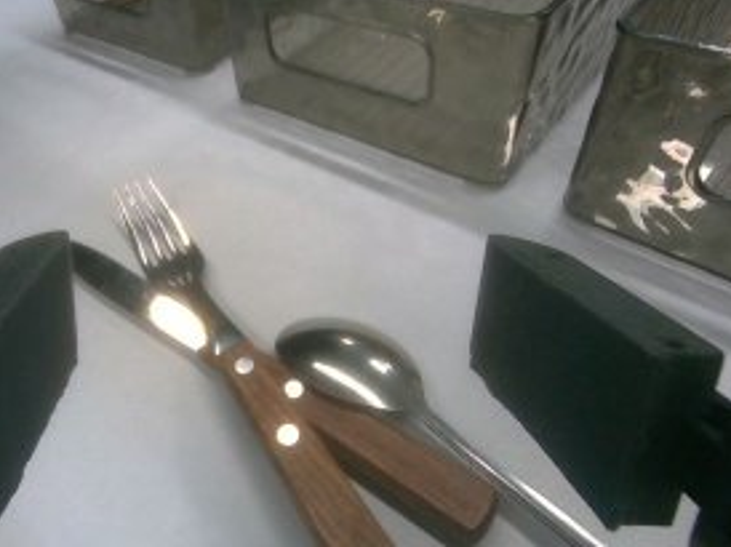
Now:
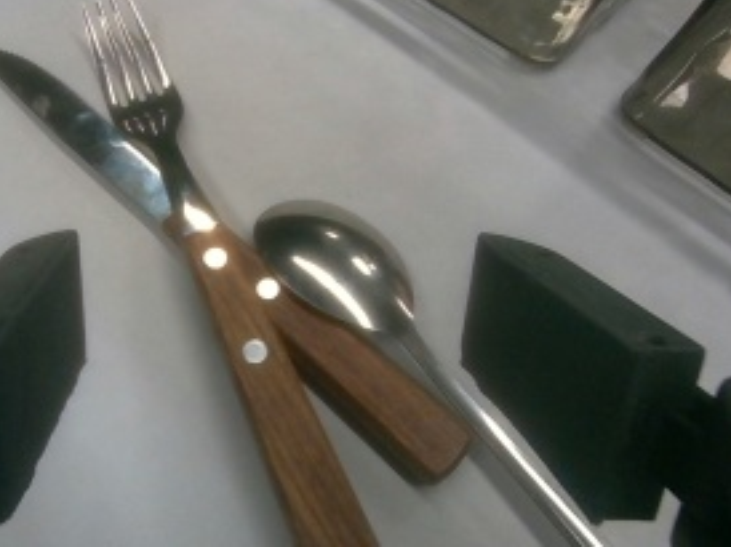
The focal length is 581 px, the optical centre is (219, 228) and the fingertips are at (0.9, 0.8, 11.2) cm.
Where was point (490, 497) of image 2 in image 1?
out of view
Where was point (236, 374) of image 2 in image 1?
[274, 457]
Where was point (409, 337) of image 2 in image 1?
[423, 413]
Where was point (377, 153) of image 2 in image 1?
[371, 272]
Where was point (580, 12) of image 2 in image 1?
[508, 140]
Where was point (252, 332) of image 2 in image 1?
[283, 419]
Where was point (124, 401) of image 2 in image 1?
[179, 508]
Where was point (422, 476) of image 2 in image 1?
[459, 534]
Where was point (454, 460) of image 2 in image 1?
[486, 516]
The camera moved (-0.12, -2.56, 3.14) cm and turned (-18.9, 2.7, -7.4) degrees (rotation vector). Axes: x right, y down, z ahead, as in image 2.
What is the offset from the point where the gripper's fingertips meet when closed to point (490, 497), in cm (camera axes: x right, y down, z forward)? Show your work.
Same point in image 1: out of view, so can't triangulate
Depth by eye ≈ 14.1 cm
Right of the camera = (x − centre x) × depth ÷ focal length = (490 − 219) × 14.1 ÷ 581 = 6.6 cm
Down from the camera = (y − centre y) × depth ÷ focal length = (497 − 228) × 14.1 ÷ 581 = 6.5 cm
Offset = (right, down, depth) − fingertips = (6.6, 6.5, 14.1) − (0.9, 0.8, 11.2) = (5.7, 5.7, 2.9) cm
If I closed now, would that point be between the fingertips? no
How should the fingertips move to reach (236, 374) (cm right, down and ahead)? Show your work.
Same point in image 1: (274, 457)
Lens distortion: small
With the camera's turn undone = (274, 457) rotated by (18.9, -2.7, 7.4) degrees = (228, 258)
Parallax in y = 258 − 374 = -116 px
Pixels from centre = 258 − 228 = 30 px
Depth = (focal length × move down − pixels from centre × move ahead) ÷ parallax = (581 × (-2.56) − 30 × 3.14) ÷ (-116) = (-1487.36 − 94.2) ÷ (-116) = -1581.56 ÷ (-116) = 13.6 cm
Right of the camera = (x − centre x) × depth ÷ focal length = (236 − 219) × 13.6 ÷ 581 = 0.4 cm
Down from the camera = (y − centre y) × depth ÷ focal length = (374 − 228) × 13.6 ÷ 581 = 3.4 cm
Offset = (right, down, depth) − fingertips = (0.4, 3.4, 13.6) − (0.9, 0.8, 11.2) = (-0.5, 2.6, 2.4) cm
If I closed now, would that point be between the fingertips? no
